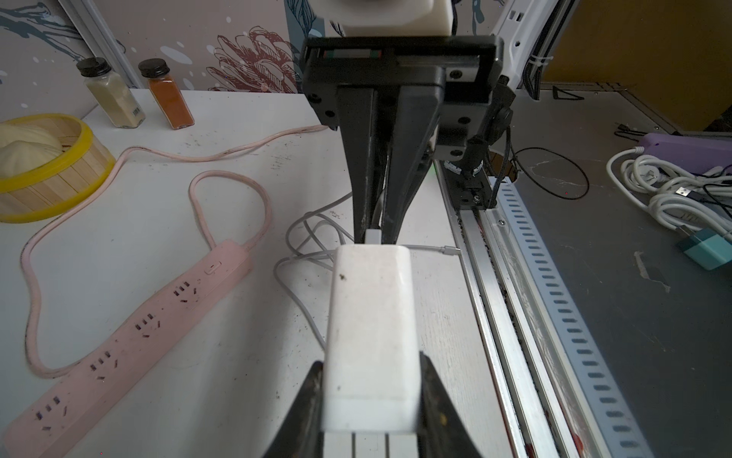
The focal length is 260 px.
Prompt: After turning this image a quarter turn counterclockwise, is the white charger cube near [372, 379] above or below the pink power strip?
Response: Above

Prompt: If the wrist camera were rolled a half turn about its viewing axis before the shot, which side of the white charger cube near [372, 379] would the pink power strip appear on, right or left?
Response: Right

Prompt: Suppose a laser rangefinder on the camera measures both. Which reflection returns sooner, the pink power strip or the white charger cube near [372, 379]?
Response: The white charger cube

Prompt: Would it be a mistake to say the pink power strip is farther from the camera than the white charger cube near [372, 379]?
Response: No

